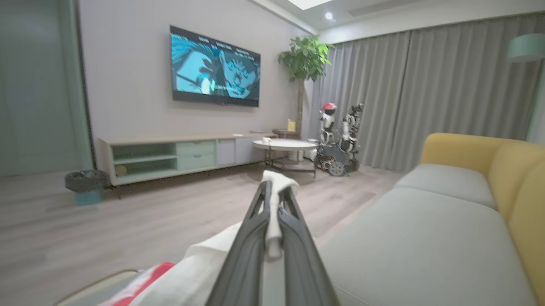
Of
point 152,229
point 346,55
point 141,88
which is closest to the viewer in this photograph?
point 152,229

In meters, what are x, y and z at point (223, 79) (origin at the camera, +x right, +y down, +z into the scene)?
(-0.589, -0.897, 2.640)

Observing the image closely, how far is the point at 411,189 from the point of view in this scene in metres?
1.273

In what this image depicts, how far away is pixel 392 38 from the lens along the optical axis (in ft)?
10.427

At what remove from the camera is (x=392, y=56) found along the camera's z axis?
125.98 inches

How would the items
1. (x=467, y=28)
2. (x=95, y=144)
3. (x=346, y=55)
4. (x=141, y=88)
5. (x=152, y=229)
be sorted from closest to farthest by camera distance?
(x=152, y=229), (x=95, y=144), (x=141, y=88), (x=467, y=28), (x=346, y=55)

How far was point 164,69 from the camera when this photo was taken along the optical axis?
222.6 centimetres

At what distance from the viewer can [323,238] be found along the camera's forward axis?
1.313 m

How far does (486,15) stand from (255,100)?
9.688ft

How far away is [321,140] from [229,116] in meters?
1.663

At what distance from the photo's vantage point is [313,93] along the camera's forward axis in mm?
4115

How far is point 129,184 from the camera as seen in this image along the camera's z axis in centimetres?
212.1

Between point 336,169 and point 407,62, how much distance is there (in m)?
1.885

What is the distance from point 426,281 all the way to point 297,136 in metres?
2.907

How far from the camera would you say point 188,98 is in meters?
2.377

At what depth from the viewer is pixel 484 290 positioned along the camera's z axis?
474mm

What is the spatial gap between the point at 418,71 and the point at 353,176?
173.4 centimetres

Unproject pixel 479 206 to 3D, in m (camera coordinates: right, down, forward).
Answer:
(1.081, 0.275, 1.038)

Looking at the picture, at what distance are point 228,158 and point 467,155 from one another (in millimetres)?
2481

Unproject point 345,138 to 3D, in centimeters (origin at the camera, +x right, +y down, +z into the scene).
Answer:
(97.4, -18.8, 283.6)

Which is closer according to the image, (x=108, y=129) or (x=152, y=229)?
(x=152, y=229)

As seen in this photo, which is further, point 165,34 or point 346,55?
point 346,55

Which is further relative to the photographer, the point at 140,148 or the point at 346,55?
the point at 346,55
